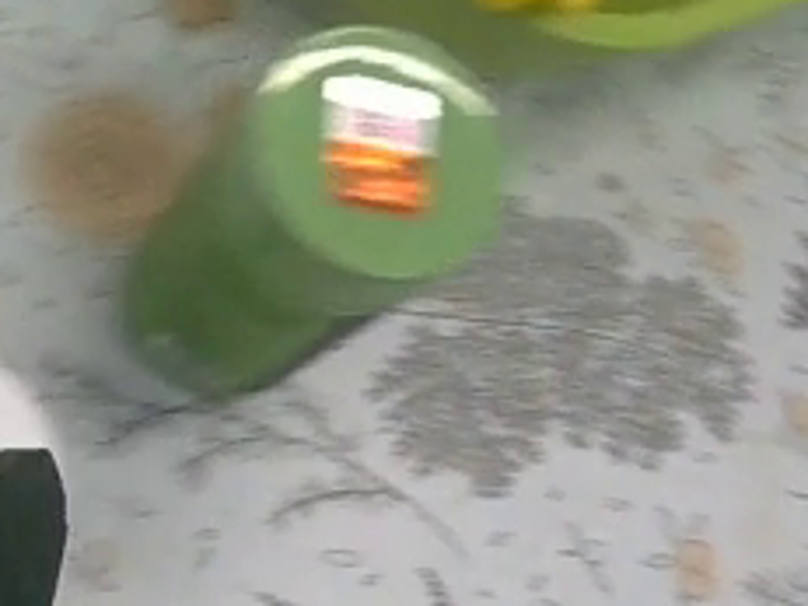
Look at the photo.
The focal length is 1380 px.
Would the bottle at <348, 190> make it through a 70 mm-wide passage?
Yep
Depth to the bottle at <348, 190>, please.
9.5 in
